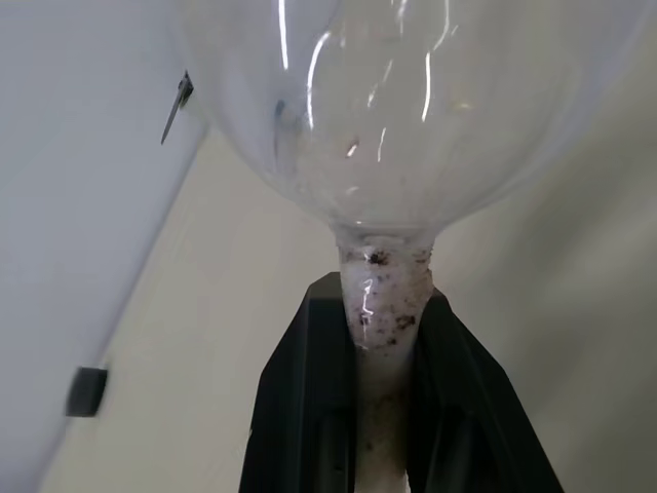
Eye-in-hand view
[INFO] depth of pixel x=390, y=232: 7 cm
[INFO] camera-to-pixel x=358, y=341 distance: 7 cm
[INFO] pixel x=526, y=420 to pixel x=316, y=292 straight line: 4 cm
